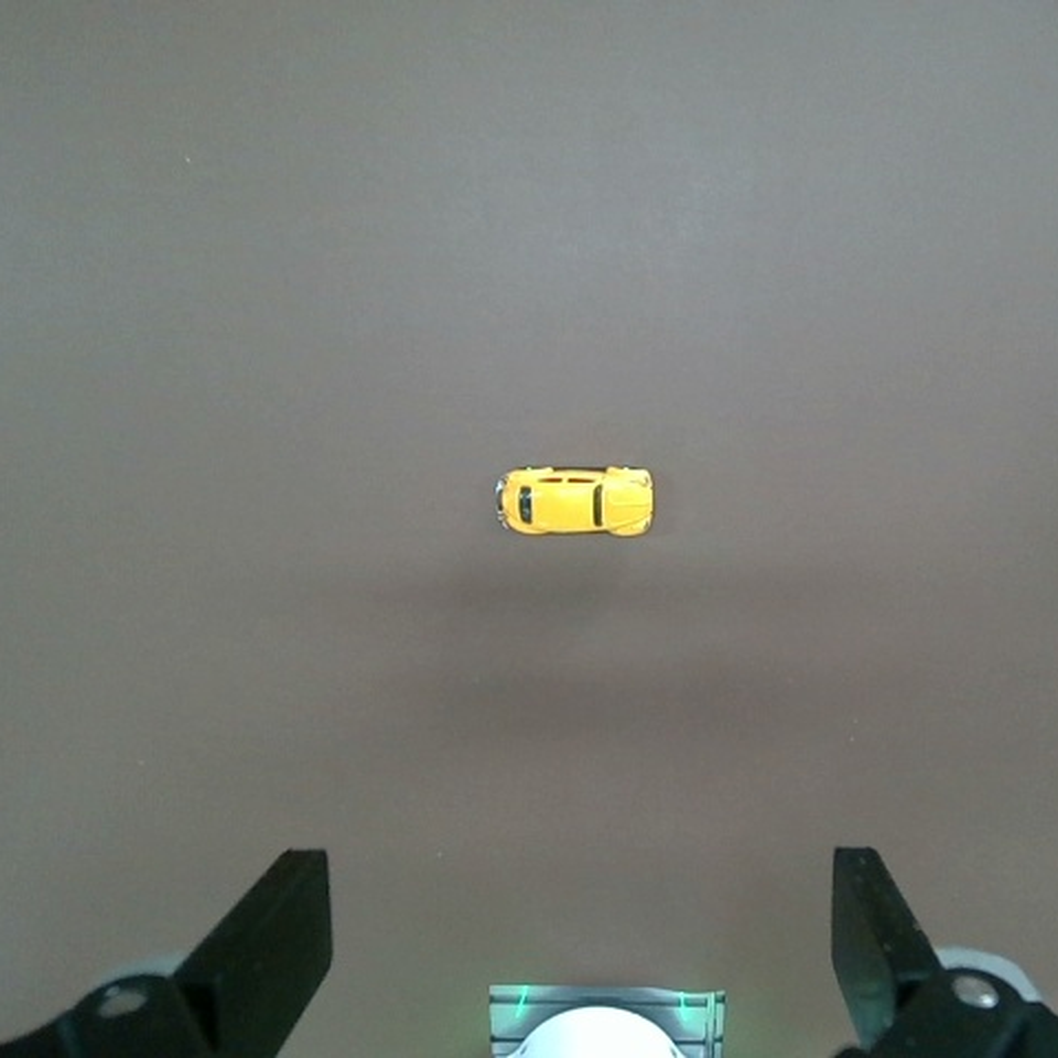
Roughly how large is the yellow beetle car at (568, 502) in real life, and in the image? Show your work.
Real size ≈ 10.8 cm
Edges: (497, 502), (651, 502)
Apparent size = 651 - 497 = 154 px
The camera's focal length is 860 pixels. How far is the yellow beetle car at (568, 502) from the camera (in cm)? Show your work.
Depth = focal length × real size / apparent size = 860 × 10.8 / 154 = 60.3 cm
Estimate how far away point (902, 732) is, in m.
0.656
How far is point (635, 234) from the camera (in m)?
0.580
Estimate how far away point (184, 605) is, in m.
0.636
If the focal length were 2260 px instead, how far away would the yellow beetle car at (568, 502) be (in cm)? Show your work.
Depth = focal length × real size / apparent size = 2260 × 10.8 / 154 = 158.5 cm
